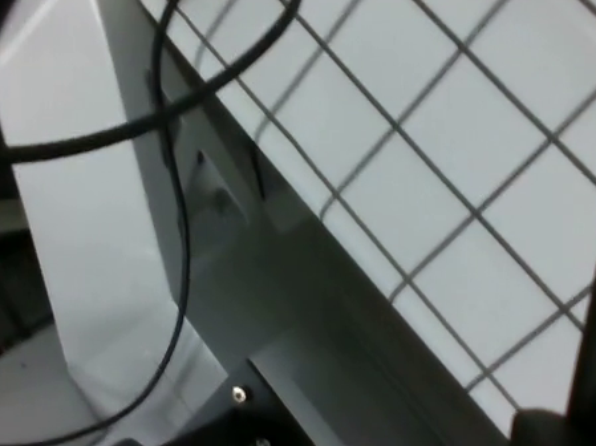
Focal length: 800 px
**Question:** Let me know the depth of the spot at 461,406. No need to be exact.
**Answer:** 53 centimeters

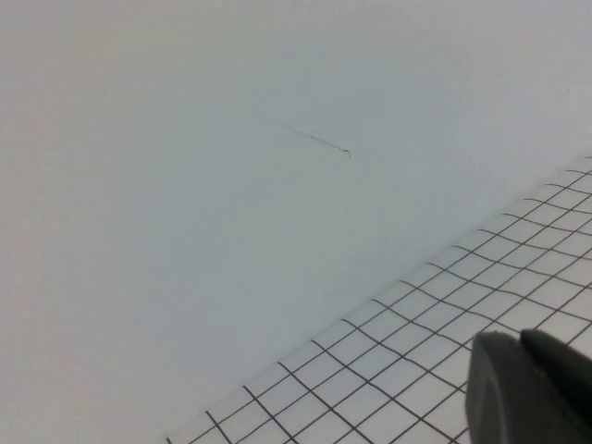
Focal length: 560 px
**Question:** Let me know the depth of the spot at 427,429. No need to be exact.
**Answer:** 48 centimeters

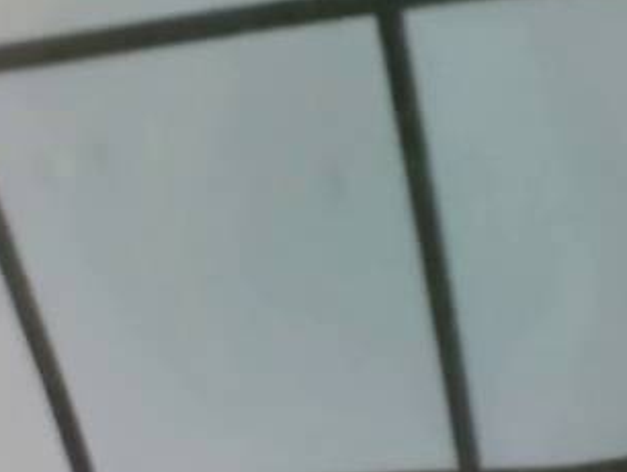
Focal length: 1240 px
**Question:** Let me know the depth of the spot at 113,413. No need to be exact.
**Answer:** 16 centimeters

